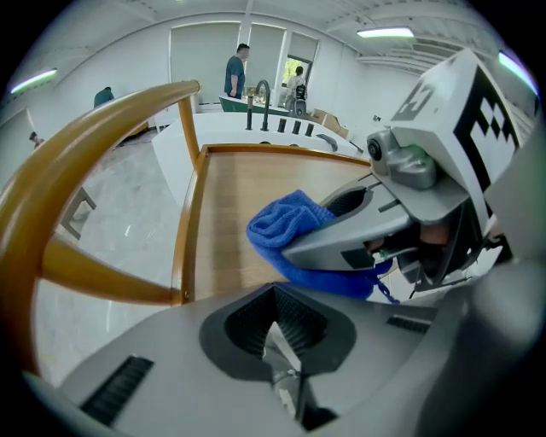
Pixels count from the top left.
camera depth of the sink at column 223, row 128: 660 millimetres.
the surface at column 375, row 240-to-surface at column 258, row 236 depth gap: 48 millimetres.
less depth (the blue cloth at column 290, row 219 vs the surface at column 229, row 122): The blue cloth at column 290, row 219.
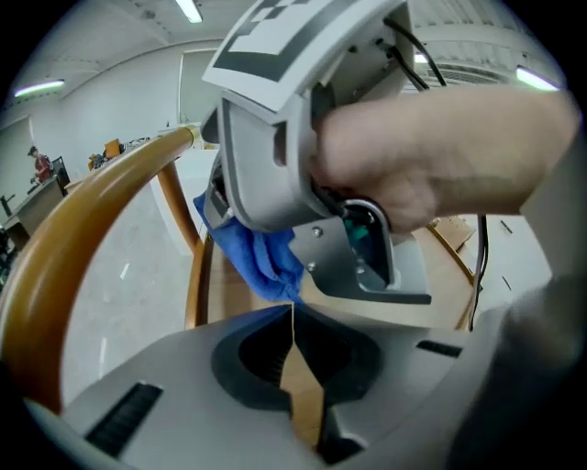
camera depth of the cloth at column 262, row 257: 116 millimetres.
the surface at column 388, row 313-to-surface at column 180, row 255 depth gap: 704 millimetres.
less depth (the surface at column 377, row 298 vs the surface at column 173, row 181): The surface at column 377, row 298.
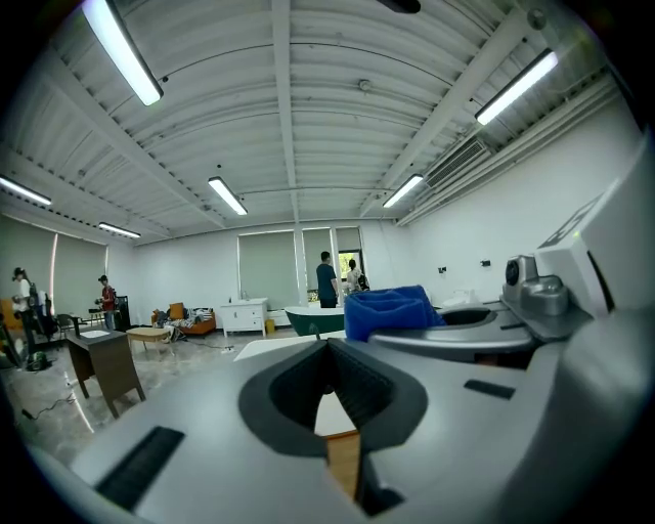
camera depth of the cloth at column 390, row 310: 105 millimetres.
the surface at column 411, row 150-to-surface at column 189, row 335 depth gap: 1036 millimetres.
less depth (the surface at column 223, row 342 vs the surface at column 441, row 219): The surface at column 223, row 342.
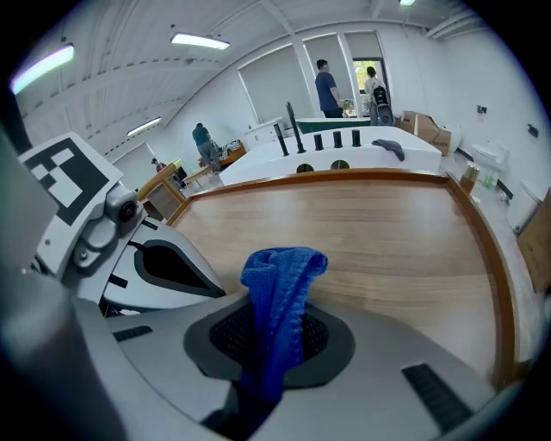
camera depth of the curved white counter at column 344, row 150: 573 millimetres.
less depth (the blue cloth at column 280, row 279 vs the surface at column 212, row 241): The blue cloth at column 280, row 279.
